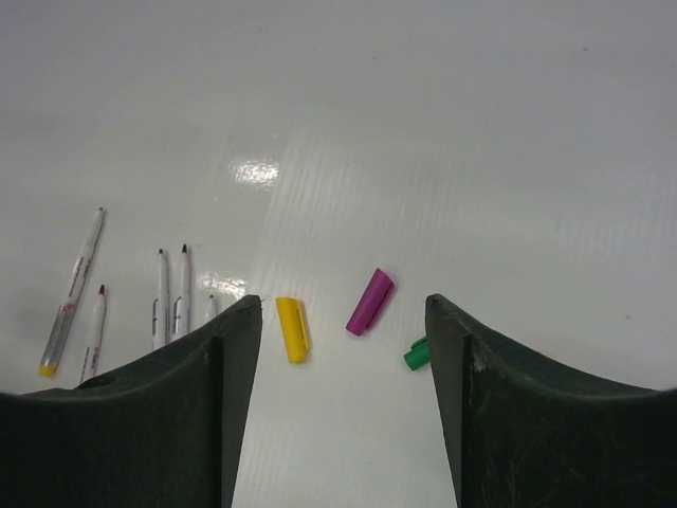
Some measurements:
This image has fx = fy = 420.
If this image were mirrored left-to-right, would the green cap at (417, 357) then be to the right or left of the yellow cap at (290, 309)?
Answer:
left
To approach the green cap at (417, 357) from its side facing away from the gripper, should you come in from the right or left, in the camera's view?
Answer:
right
